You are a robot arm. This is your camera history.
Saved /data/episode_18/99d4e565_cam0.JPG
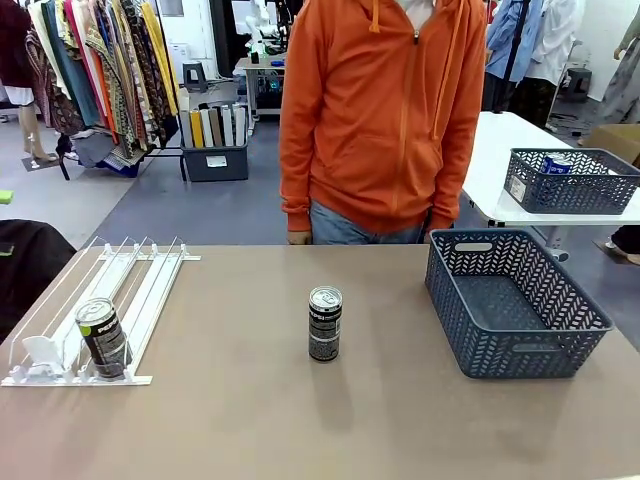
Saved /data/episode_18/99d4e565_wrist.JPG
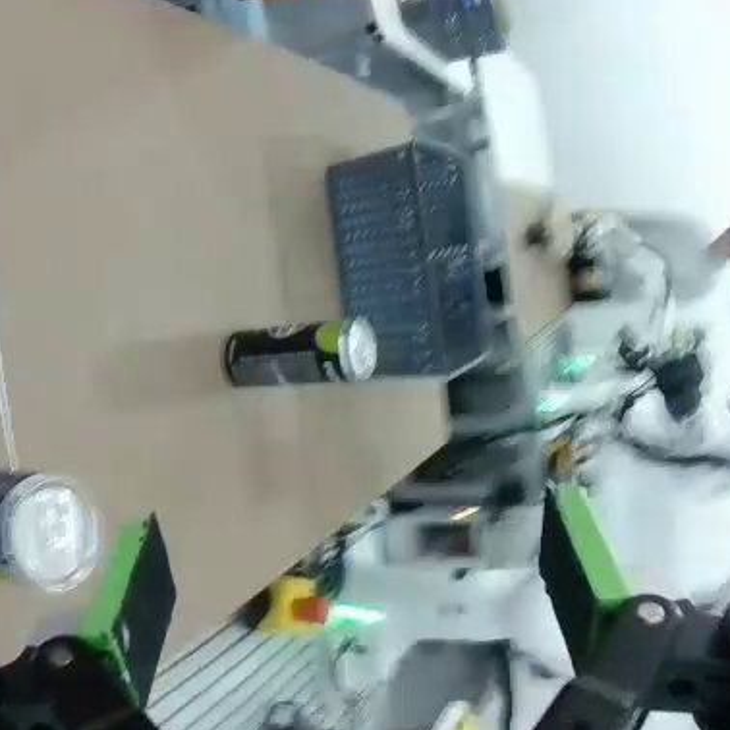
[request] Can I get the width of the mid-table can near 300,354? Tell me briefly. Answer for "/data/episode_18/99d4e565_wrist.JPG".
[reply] 52 millimetres or so.
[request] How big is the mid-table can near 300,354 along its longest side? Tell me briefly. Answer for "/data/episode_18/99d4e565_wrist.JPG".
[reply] Probably 150 millimetres.
